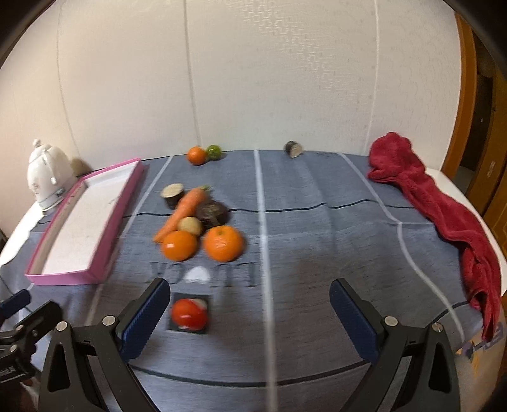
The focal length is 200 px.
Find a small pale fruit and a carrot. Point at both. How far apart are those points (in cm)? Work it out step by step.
Small pale fruit: at (189, 225), depth ~ 21.9 cm
Carrot: at (182, 210), depth ~ 24.0 cm
Difference across the image ~ 2.5 cm
Depth difference = 24.0 - 21.9 = 2.1 cm
Straight-line distance = sqrt(difference across the image**2 + depth difference**2) = sqrt(2.5**2 + 2.1**2) = 3.3 cm
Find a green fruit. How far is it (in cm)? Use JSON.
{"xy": [213, 151], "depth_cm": 36.8}
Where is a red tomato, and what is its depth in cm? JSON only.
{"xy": [189, 314], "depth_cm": 14.1}
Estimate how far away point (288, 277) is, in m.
0.188
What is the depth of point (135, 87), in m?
0.291
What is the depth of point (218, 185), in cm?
31.4
